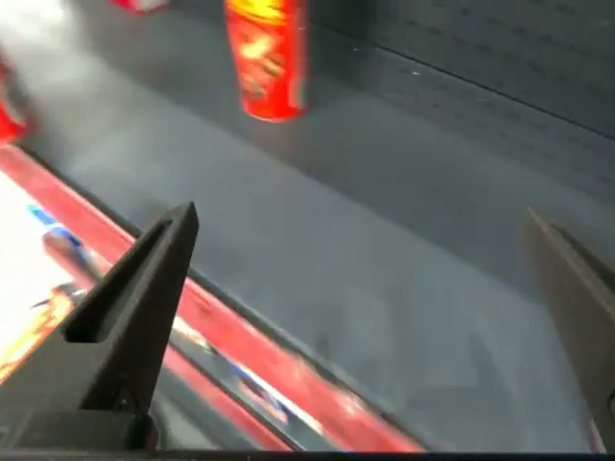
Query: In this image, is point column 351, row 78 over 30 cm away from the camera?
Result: Yes
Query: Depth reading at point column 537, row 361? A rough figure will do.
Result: 29 cm
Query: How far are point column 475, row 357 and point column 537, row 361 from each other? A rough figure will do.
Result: 4 cm
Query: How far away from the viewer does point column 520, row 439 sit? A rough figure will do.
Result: 26 cm
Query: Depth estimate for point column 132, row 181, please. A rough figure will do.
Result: 40 cm
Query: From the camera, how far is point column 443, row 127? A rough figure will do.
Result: 44 cm
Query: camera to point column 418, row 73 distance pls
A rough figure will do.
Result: 49 cm
